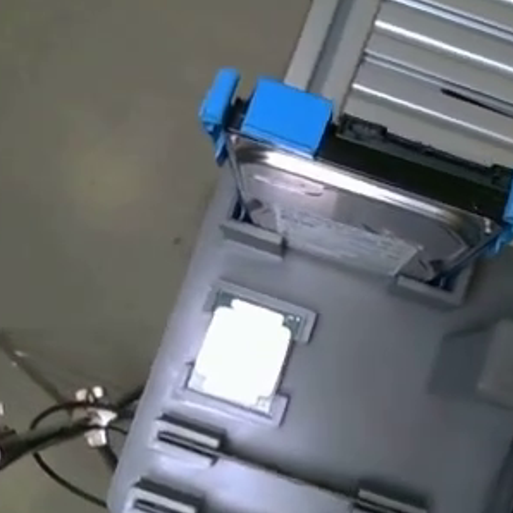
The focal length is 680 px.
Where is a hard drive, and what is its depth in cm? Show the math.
Position in the image: (352, 193)
Edge pixels: (215, 140), (503, 244)
Apparent span = sqrt((503 - 215)^2 + (244 - 140)^2) = 306 px
True span ≈ 11.0 cm
Depth = focal length * true span / apparent span = 680 * 11.0 / 306 = 24.4 cm
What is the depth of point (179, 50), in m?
1.29
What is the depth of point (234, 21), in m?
1.30
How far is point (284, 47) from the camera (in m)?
1.29
